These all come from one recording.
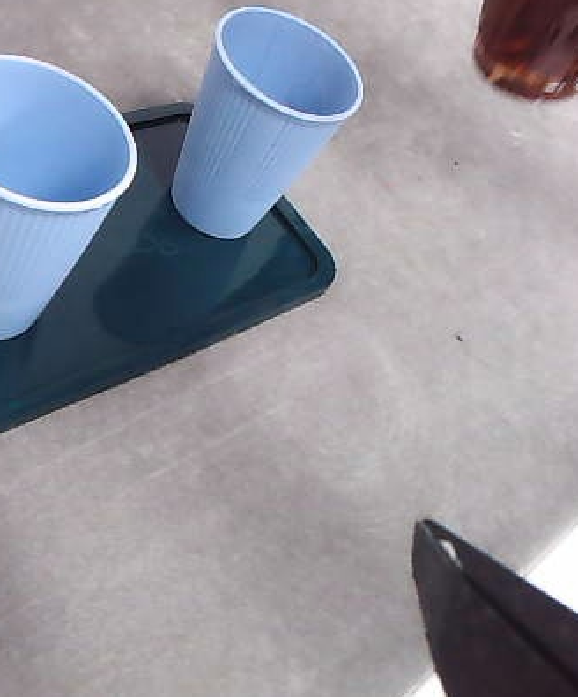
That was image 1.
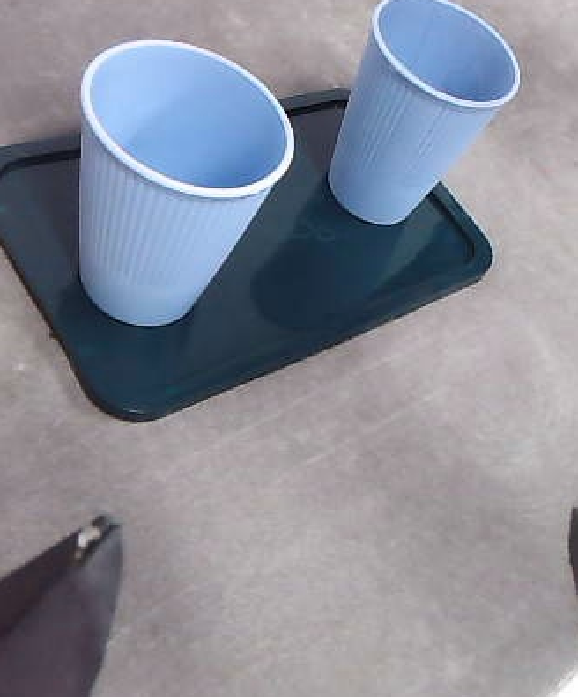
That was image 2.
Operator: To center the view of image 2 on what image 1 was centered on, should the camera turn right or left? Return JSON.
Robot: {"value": "right"}
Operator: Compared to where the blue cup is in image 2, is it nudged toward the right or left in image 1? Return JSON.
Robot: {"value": "left"}
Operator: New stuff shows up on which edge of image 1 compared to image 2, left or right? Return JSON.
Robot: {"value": "right"}
